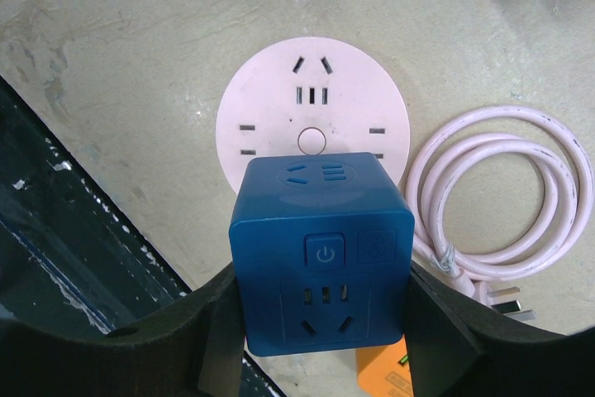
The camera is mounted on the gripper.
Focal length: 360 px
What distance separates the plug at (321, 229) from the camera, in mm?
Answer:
about 109 mm
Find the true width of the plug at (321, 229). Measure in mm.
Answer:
about 56 mm
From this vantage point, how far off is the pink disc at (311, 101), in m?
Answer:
about 0.178 m
